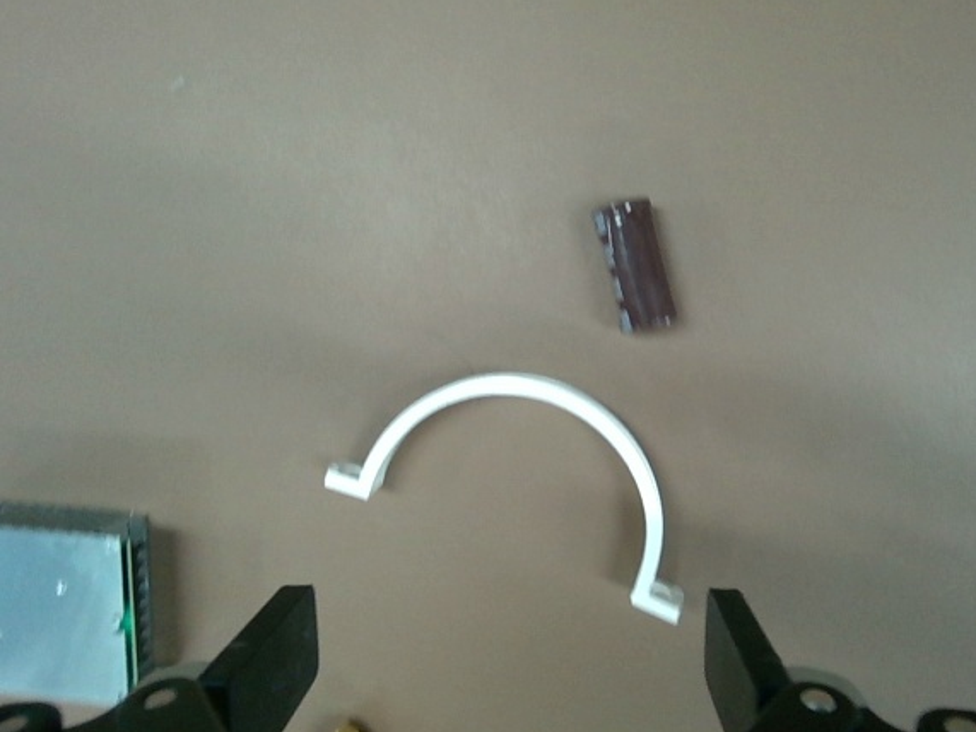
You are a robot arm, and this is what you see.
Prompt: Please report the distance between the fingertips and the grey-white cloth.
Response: I'd need a view that shows the grey-white cloth, and this one doesn't.

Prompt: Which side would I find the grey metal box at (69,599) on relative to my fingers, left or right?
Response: Left, that's it.

